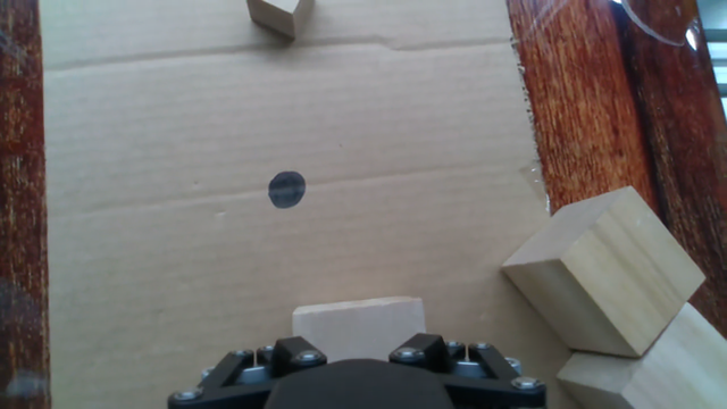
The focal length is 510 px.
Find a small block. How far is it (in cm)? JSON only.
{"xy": [604, 273], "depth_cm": 24.6}
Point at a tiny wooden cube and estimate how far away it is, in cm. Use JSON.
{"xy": [675, 380], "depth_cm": 24.2}
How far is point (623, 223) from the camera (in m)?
0.253
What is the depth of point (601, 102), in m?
0.333
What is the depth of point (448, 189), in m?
0.308
